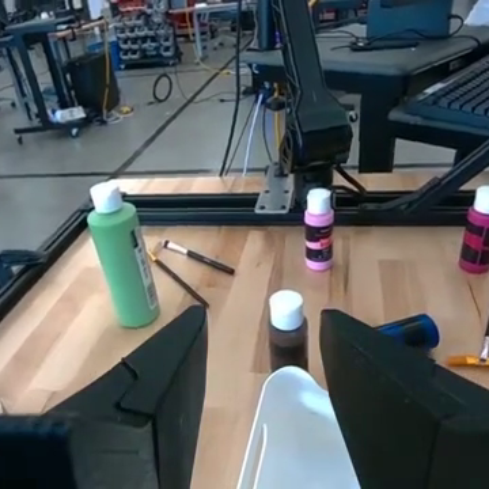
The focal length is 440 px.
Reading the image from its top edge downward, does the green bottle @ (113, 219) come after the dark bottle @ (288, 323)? no
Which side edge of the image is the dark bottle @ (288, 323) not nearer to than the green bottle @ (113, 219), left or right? left
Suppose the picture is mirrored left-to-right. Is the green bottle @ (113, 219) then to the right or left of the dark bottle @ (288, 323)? right
